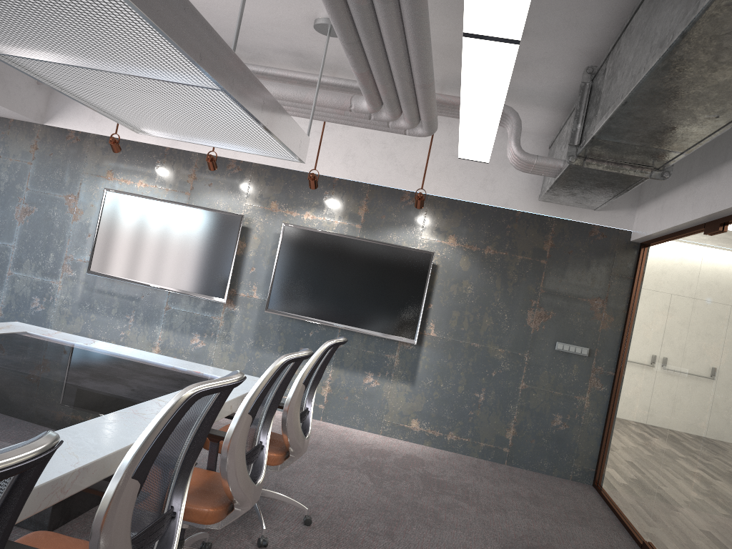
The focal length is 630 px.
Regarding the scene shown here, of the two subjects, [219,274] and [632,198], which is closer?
[632,198]

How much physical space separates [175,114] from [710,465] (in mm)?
3956

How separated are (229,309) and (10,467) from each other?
599cm

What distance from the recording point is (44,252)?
7.13 meters

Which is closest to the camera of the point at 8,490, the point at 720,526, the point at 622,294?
the point at 8,490

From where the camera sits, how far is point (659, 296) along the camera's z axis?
17.9 feet

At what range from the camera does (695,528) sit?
388 centimetres

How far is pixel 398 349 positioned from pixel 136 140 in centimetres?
371

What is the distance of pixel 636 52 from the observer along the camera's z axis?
317 cm

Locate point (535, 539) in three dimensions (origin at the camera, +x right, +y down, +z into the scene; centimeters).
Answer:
(118, 184, 440)

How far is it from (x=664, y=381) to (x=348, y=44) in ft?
11.5

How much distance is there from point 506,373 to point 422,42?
12.9ft

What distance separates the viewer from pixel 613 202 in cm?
632

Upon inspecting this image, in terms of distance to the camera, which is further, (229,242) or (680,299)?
(229,242)

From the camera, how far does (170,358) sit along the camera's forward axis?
4247 mm

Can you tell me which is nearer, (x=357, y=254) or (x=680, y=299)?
(x=680, y=299)

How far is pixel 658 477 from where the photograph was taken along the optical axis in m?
4.64

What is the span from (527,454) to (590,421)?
69 centimetres

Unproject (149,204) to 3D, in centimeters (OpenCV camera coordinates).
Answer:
(-234, -76, 685)

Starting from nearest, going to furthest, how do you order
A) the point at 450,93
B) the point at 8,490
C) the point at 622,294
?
the point at 8,490 < the point at 450,93 < the point at 622,294

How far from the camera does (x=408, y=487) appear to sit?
4973mm

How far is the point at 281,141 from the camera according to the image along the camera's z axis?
411 cm

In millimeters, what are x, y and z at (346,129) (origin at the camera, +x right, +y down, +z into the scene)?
(-208, -1542, 6720)
